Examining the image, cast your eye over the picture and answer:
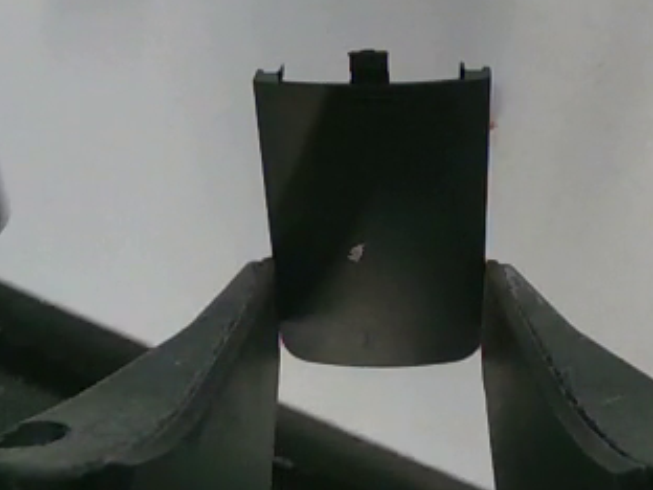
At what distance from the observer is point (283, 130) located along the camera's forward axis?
0.438 feet

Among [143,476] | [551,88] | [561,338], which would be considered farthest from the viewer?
[551,88]

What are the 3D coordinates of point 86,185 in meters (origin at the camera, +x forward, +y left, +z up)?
(0.347, 0.099, 0.025)

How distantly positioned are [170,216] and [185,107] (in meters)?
0.046

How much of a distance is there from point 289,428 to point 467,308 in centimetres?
22.9

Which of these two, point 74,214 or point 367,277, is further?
point 74,214

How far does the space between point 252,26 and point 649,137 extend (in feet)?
0.495

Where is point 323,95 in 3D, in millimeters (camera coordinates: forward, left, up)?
(129, 0, 24)

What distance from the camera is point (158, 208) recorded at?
341 millimetres

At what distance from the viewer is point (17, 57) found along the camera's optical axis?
33.9 cm

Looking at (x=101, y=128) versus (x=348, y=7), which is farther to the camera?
(x=101, y=128)

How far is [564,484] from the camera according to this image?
0.073 m

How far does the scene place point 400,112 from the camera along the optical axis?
127 mm

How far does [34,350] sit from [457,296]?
0.951ft

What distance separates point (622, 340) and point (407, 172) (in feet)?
0.660

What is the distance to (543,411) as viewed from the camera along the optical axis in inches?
3.32

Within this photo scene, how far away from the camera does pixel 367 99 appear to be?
0.416 ft

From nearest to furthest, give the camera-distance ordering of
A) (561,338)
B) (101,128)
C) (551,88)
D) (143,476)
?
1. (143,476)
2. (561,338)
3. (551,88)
4. (101,128)

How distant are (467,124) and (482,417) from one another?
0.222 m

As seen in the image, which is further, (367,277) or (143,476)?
(367,277)

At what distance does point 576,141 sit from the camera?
0.285m

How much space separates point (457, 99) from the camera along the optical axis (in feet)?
0.411

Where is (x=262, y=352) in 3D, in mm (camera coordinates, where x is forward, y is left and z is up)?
(120, 9, -15)
